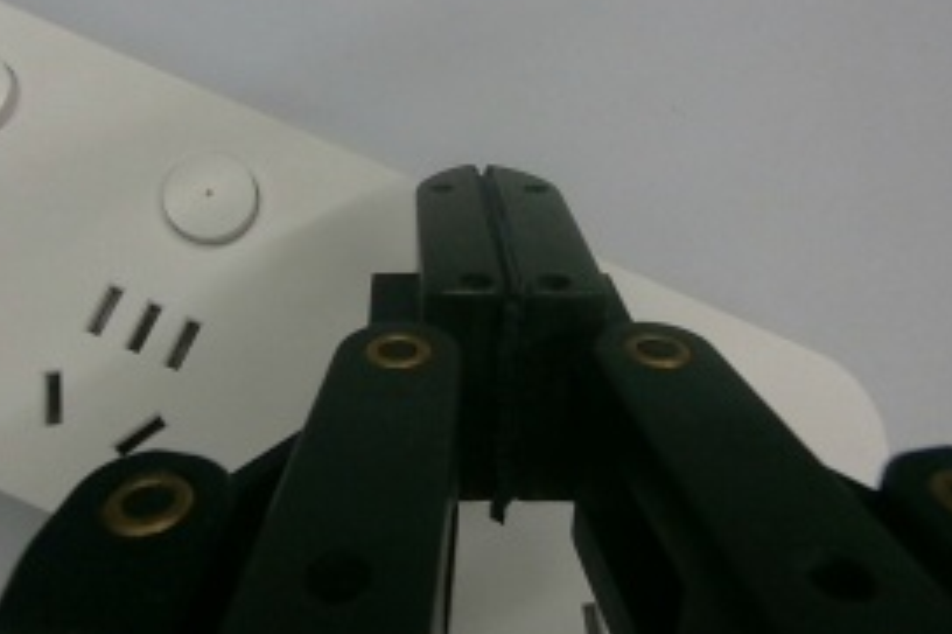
**Question:** So how far is the strip located at x=1, y=281 from the round button located at x=211, y=197?
**Answer:** 33 millimeters

**Question:** Depth estimate for the round button, please.
**Answer:** 120 millimeters

**Question:** Am I right that the round button is wider than 30 millimeters? (yes/no)
**Answer:** no

